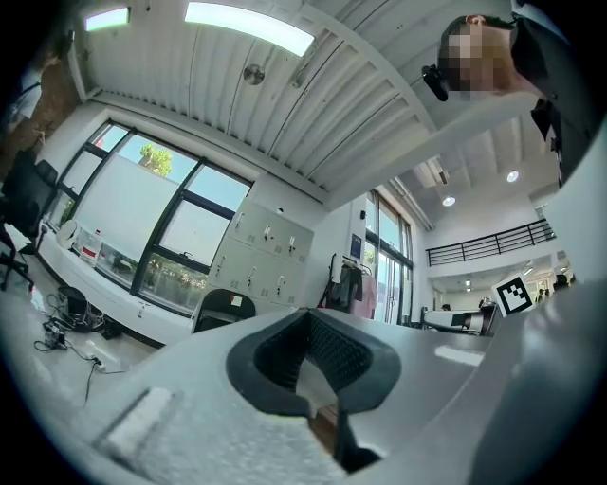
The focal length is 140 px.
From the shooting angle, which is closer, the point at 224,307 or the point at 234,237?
the point at 224,307

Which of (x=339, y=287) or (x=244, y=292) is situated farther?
(x=339, y=287)

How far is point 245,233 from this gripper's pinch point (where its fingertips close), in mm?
1310

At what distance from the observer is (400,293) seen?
3999 mm

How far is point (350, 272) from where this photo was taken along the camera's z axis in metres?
2.03

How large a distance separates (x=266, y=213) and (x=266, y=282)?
69.6cm

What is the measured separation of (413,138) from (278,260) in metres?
1.97

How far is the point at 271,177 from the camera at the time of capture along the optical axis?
212.4cm

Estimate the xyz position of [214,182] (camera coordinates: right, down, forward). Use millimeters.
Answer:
(-1418, -850, 1914)

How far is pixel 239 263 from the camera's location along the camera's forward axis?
1.19m

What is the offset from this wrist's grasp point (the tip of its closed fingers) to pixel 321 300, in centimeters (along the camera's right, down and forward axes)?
(19.0, 82.5, 175.8)

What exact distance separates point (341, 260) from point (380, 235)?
2513 millimetres

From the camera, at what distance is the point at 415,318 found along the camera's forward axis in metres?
3.94

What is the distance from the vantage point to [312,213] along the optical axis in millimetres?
2374

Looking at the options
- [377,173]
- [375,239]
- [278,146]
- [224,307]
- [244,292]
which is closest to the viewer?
[224,307]

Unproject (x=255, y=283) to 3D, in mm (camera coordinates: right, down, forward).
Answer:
(-464, 425, 1228)

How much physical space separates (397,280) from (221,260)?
15.984 feet

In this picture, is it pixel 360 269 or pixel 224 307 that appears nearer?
pixel 224 307

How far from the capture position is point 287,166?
2.18 metres

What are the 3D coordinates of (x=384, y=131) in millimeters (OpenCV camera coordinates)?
(895, -1223, 1302)

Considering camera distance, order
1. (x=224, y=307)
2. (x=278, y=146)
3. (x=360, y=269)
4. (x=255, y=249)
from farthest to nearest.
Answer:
(x=360, y=269) → (x=278, y=146) → (x=255, y=249) → (x=224, y=307)

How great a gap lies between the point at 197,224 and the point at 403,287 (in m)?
5.61

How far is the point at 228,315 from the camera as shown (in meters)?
1.02

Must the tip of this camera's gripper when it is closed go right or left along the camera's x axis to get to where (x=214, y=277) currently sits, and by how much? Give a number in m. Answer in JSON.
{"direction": "left", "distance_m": 0.772}

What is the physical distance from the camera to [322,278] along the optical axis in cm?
216.3

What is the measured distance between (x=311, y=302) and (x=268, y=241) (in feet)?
3.81

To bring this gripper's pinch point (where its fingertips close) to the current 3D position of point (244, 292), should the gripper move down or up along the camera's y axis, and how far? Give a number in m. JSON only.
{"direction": "down", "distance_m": 0.432}
